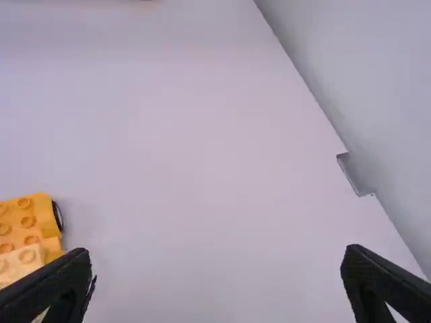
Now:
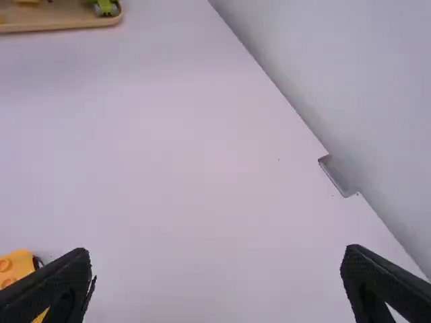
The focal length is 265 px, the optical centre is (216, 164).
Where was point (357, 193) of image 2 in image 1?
[371, 194]
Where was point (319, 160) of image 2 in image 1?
[338, 156]
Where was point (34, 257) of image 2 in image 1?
[53, 202]
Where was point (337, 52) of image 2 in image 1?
[371, 49]
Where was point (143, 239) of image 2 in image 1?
[157, 204]
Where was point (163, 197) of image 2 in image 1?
[180, 167]
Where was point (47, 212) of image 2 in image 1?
[68, 163]
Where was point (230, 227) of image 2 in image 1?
[242, 206]
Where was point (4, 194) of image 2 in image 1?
[30, 141]
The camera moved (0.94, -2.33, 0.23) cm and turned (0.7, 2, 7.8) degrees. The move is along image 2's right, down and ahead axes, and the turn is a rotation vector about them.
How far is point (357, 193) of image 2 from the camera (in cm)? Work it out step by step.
Match in image 1: (371, 194)
Lens distortion: small
Without the rotation = (371, 194) rotated by (-0.7, -2, -7.8) degrees = (362, 176)
Shift in y = 176 - 193 = -17 px
Pixels from centre = 176 - 164 = 12 px
Depth = (focal length * move down - pixels from centre * move ahead) / shift = (265 * (-2.33) - 12 * 0.23) / (-17) = (-617.45 - 2.76) / (-17) = -620.21 / (-17) = 36.5 cm
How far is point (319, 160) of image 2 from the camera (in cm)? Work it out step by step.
Match in image 1: (338, 156)
Lens distortion: small
Without the rotation = (338, 156) rotated by (-0.7, -2, -7.8) degrees = (325, 144)
Shift in y = 144 - 160 = -16 px
Pixels from centre = 144 - 164 = -20 px
Depth = (focal length * move down - pixels from centre * move ahead) / shift = (265 * (-2.33) - (-20) * 0.23) / (-16) = (-617.45 - (-4.6)) / (-16) = -612.85 / (-16) = 38.3 cm
